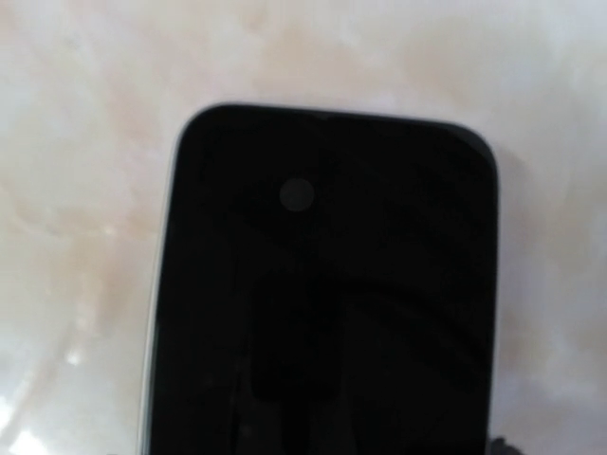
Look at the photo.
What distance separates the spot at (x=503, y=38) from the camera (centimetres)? 14.2cm.
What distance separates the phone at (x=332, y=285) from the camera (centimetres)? 9.3cm.
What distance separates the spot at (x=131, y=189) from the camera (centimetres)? 12.5cm.
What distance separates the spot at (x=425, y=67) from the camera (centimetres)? 13.8cm.
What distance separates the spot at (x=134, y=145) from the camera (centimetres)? 12.7cm.
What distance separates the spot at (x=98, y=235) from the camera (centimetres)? 12.2cm.
